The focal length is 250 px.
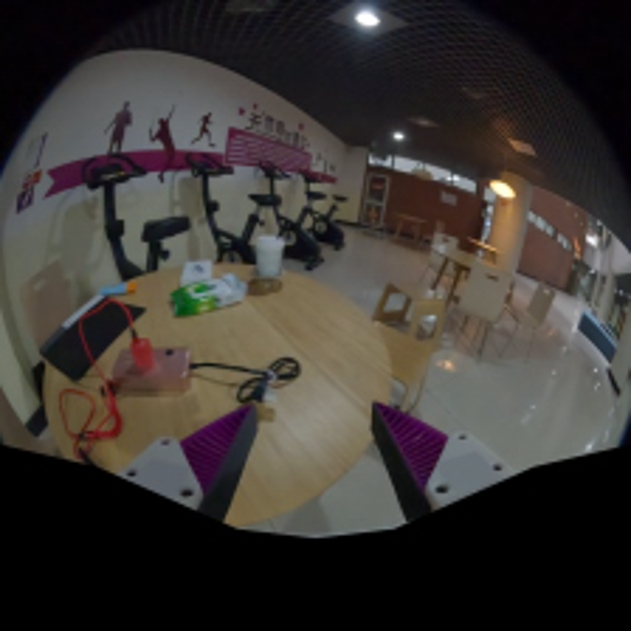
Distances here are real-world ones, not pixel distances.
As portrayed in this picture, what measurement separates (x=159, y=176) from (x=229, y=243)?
1034 millimetres

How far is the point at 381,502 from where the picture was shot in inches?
33.17

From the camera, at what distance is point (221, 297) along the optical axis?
60.6cm

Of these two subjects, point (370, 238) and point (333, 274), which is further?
point (370, 238)

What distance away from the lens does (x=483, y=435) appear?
115.2 centimetres

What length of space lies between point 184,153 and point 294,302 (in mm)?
2320

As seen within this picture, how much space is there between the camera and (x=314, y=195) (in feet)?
10.015

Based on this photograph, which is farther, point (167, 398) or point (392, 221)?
point (392, 221)

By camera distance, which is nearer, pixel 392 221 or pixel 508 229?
pixel 508 229

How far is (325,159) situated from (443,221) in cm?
398.6

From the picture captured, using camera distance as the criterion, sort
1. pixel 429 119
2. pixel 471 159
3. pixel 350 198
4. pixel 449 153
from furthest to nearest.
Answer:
pixel 350 198 > pixel 449 153 > pixel 471 159 > pixel 429 119

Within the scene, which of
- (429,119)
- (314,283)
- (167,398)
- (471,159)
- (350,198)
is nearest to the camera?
(167,398)

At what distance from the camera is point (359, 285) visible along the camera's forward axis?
118.51 inches

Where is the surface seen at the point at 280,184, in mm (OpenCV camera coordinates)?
(-603, -2208, 3741)

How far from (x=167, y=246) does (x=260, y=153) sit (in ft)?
6.392

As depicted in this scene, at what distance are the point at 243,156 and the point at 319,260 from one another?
1.818 m

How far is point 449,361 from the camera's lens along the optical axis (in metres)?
1.833

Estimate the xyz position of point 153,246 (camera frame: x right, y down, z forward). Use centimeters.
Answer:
(-88.4, -37.2, 109.0)

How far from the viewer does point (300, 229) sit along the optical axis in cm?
312.1

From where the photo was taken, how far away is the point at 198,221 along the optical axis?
2.432 meters

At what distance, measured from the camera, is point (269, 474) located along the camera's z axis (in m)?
0.265

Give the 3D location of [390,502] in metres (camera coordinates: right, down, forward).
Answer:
(0.342, 0.866, 0.840)

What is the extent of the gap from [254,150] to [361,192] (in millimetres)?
4669
